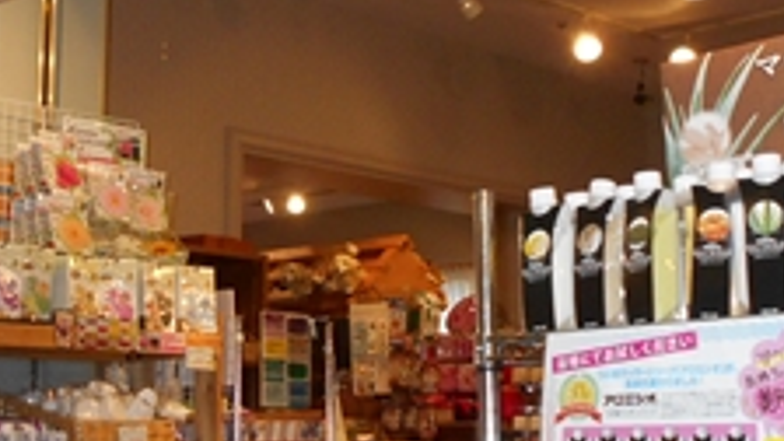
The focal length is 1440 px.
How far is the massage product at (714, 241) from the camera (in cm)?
159.5
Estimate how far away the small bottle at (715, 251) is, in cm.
159.5
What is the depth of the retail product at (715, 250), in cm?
159.5
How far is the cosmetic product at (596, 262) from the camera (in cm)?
170.8
